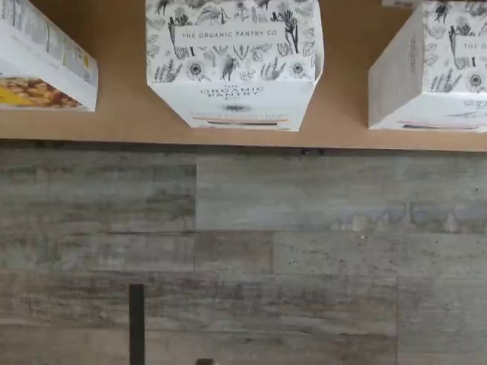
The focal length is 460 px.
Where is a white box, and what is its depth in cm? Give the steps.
Location: (232, 64)
Opposite edges: (147, 65), (323, 65)
Size in pixels = 323 - 147 = 176 px
True size ≈ 12.2 cm
Depth = focal length × true size / size in pixels = 460 × 12.2 / 176 = 31.9 cm
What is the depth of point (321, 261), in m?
0.562
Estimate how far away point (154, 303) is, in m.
0.570
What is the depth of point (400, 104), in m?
0.369
